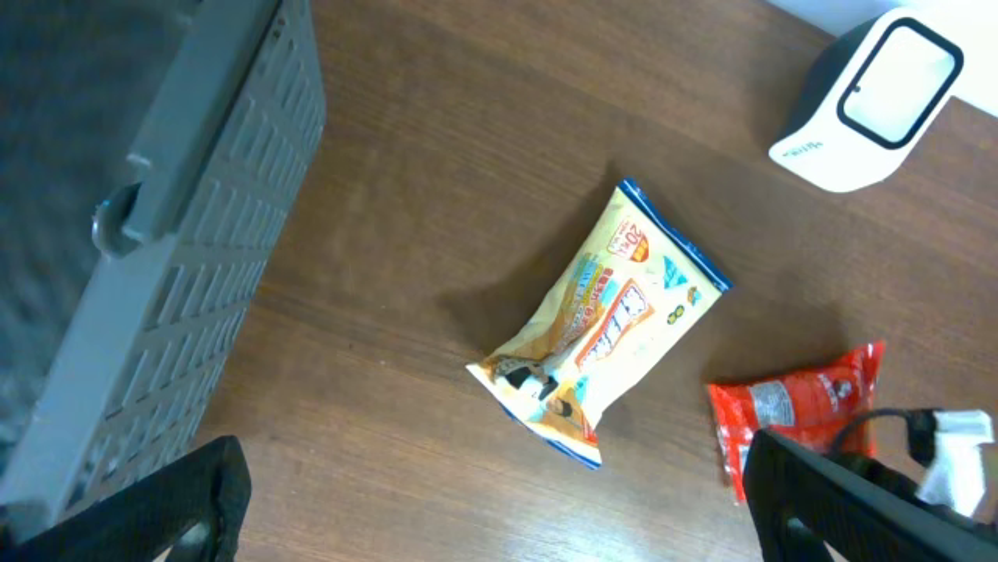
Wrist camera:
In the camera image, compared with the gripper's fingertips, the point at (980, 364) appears higher.
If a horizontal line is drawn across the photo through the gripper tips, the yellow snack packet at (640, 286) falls above it.
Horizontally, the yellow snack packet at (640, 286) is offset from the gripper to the right.
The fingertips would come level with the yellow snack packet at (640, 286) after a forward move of 30.0 centimeters.
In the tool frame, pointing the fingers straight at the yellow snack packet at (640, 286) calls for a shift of 11.3 centimeters right and 11.2 centimeters down.
